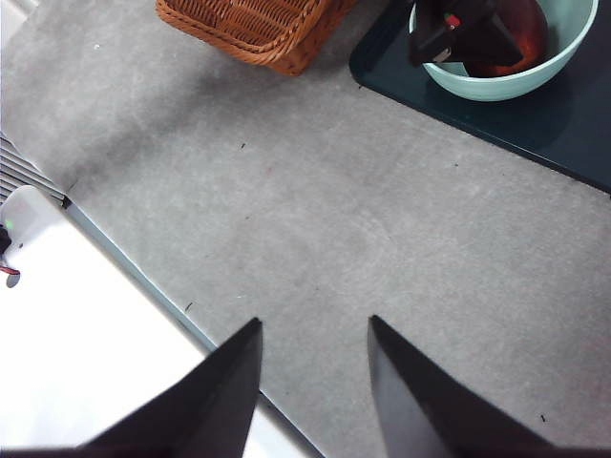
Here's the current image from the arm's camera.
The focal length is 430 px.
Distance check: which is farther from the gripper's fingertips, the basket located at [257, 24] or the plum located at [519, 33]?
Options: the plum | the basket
the basket
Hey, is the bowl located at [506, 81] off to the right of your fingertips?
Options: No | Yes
Yes
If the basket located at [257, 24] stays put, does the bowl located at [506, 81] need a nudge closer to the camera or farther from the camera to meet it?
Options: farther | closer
farther
